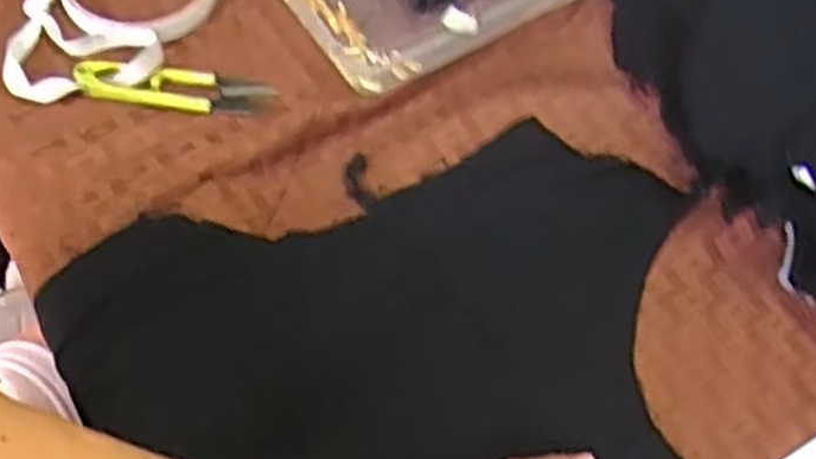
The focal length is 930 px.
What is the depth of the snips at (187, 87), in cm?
47.8
